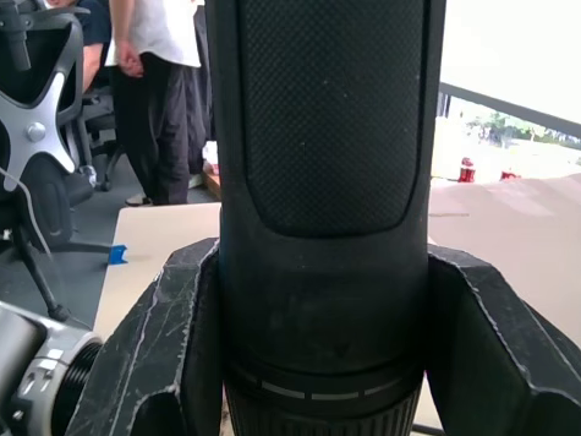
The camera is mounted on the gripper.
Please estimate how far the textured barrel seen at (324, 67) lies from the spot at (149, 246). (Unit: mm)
It comes to 521 millimeters.

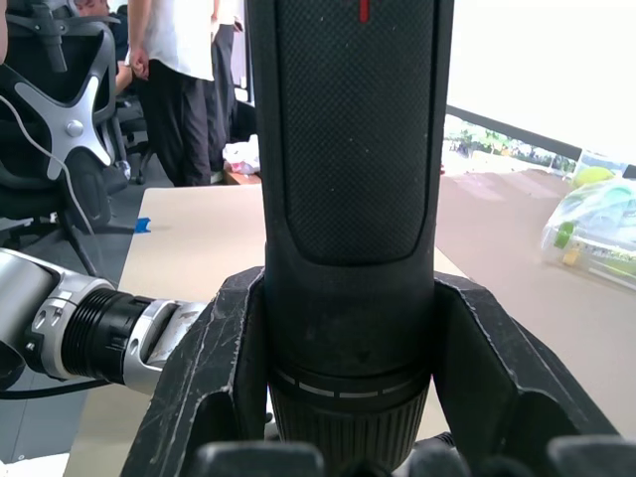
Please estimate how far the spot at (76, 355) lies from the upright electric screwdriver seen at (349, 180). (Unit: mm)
It comes to 241 millimeters.

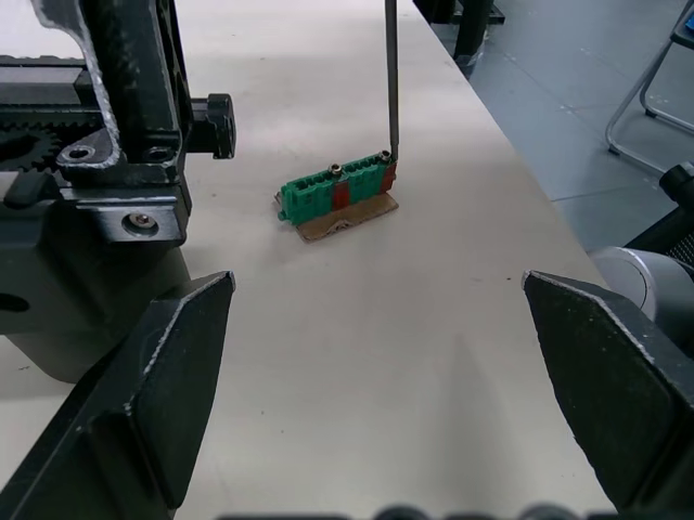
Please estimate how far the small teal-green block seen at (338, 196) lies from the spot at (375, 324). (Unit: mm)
It comes to 52 millimeters.

